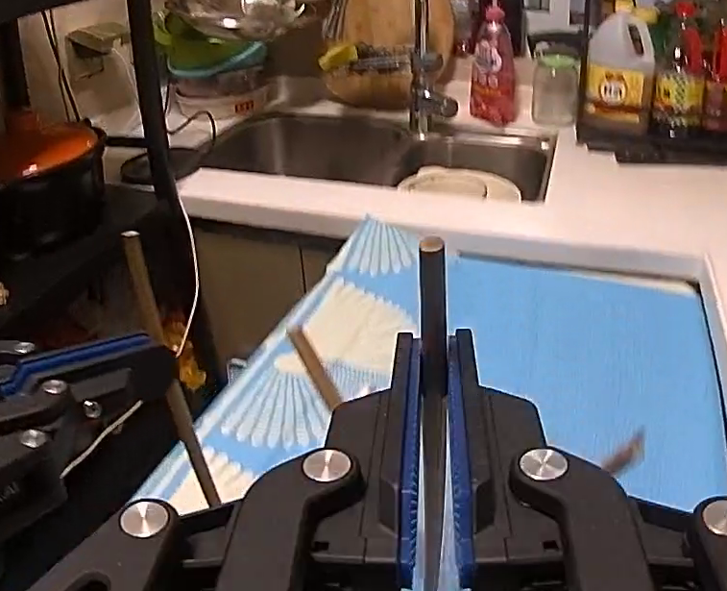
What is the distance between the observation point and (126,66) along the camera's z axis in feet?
3.819

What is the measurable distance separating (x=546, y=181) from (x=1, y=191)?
847mm

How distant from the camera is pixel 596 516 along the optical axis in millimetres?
68

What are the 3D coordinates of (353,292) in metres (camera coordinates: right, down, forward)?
(-0.012, -0.003, 0.729)

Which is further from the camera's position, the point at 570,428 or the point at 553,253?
the point at 553,253

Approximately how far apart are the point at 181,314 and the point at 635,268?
764 millimetres

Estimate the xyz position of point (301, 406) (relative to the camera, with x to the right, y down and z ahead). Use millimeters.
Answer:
(-63, 111, 582)

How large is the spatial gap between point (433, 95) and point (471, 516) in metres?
1.147

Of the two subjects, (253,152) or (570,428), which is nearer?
(570,428)

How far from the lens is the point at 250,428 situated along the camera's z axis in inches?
21.76

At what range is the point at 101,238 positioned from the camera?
817 mm

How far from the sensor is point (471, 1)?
115.1cm

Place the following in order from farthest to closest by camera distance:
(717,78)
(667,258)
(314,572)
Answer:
(717,78)
(667,258)
(314,572)

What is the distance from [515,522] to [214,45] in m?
1.262

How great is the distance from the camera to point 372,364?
2.085 feet

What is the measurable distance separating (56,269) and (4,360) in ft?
2.157

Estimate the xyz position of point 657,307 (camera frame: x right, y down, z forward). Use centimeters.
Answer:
(36.1, 2.4, 66.8)

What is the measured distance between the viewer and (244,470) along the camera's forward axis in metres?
0.515

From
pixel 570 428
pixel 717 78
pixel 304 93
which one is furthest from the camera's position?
pixel 304 93

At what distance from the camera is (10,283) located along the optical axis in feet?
2.332

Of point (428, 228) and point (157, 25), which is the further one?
point (157, 25)

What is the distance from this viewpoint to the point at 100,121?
116.0 cm

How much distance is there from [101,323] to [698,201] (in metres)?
1.026
